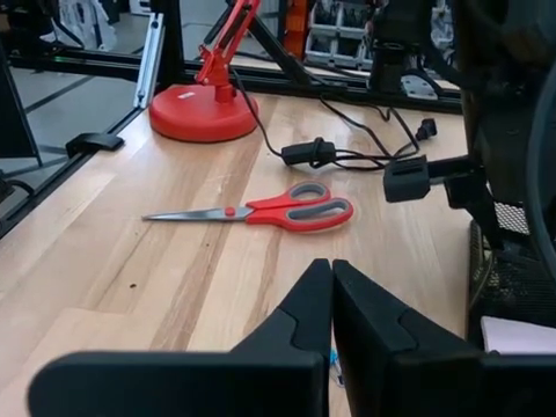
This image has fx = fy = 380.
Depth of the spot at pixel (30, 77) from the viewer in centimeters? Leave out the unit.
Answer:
281.2
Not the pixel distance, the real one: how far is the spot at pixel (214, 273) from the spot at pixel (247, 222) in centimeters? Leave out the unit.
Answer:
6.9
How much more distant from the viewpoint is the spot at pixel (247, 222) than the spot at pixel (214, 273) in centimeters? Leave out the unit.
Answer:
5.3
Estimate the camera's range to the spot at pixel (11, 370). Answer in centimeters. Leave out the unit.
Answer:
22.9
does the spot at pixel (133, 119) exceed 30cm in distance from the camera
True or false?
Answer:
true
